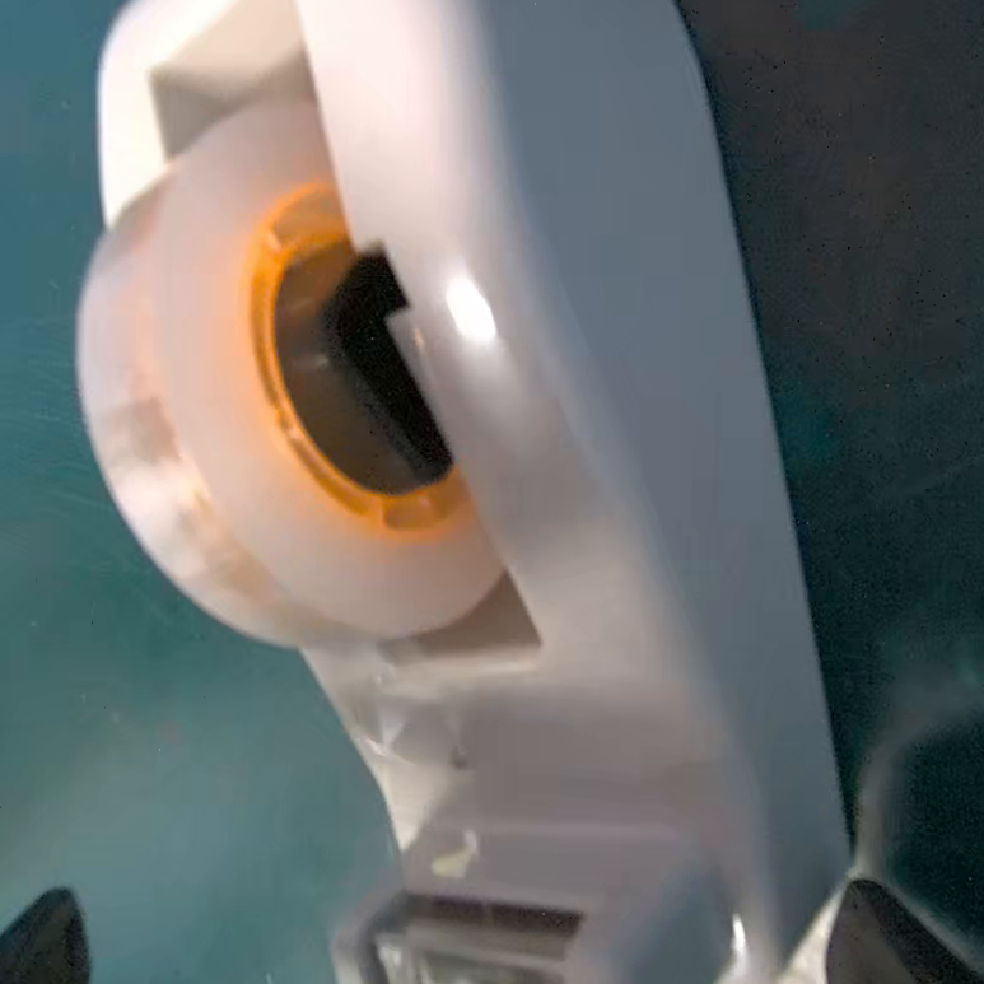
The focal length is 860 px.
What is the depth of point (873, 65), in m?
0.094
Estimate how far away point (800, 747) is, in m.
0.092
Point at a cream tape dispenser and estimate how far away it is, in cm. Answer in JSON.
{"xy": [537, 382], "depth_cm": 7.2}
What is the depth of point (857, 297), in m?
0.097
